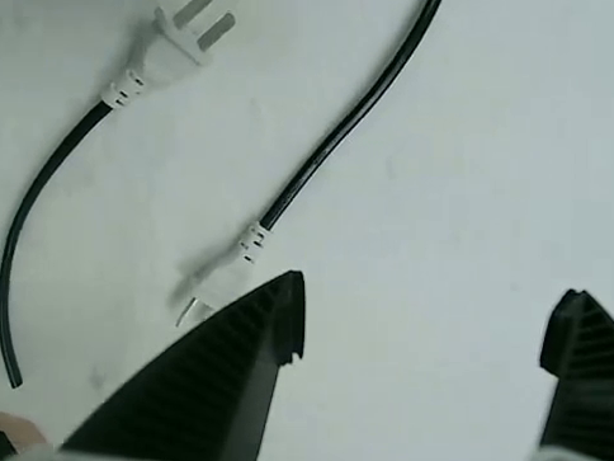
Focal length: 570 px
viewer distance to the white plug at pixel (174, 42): 202 millimeters
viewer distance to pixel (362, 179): 238 millimeters
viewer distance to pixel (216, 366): 102 millimeters
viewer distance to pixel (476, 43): 226 millimeters
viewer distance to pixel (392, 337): 263 millimeters
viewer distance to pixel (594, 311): 113 millimeters
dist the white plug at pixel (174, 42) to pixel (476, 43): 117 millimeters
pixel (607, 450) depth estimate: 82 millimeters
